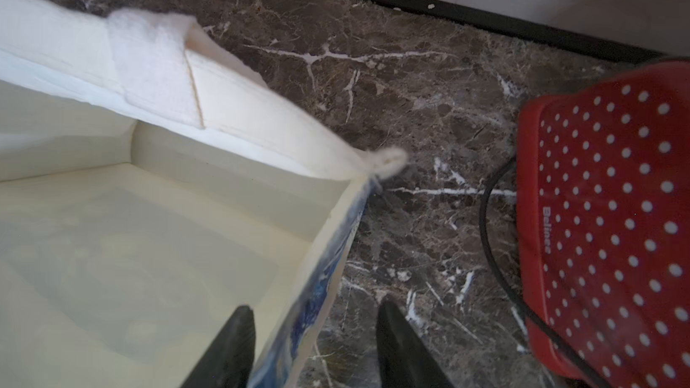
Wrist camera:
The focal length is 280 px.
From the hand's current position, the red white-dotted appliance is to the right.
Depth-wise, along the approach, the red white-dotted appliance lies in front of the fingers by 0.132 metres.
